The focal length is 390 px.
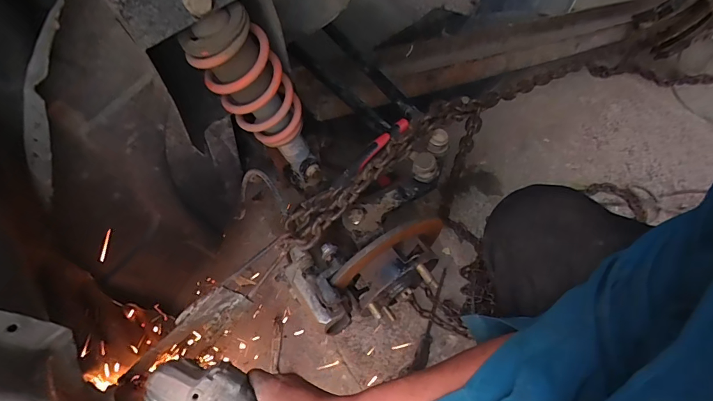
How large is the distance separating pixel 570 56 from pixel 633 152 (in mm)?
290

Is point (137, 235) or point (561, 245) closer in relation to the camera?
point (561, 245)

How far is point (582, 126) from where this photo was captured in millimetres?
1011

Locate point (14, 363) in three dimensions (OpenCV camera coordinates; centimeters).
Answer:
(-24.5, 11.7, 27.7)

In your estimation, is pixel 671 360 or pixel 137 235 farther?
pixel 137 235

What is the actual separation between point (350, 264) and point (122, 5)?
0.331 meters

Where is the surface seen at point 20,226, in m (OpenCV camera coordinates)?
(-0.331, 0.026, 0.381)

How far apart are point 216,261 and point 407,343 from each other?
1.517ft

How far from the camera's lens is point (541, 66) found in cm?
93.7

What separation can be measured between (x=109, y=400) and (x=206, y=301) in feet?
0.452

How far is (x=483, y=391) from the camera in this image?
0.364m

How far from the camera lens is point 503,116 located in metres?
0.972

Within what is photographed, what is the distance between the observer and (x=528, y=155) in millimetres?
961

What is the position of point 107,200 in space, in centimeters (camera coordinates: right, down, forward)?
(-29.6, 0.0, 45.9)

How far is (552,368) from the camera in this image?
1.079ft

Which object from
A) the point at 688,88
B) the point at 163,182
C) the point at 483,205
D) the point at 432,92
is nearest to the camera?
the point at 163,182

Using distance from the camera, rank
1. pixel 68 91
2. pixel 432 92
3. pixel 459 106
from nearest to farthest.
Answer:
pixel 68 91
pixel 459 106
pixel 432 92

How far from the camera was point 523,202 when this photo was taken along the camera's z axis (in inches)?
16.93

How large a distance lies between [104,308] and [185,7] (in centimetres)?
39.1

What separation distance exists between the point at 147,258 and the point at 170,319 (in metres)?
0.104

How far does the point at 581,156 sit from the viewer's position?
3.186 ft

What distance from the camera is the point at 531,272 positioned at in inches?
15.90

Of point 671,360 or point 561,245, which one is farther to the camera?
point 561,245
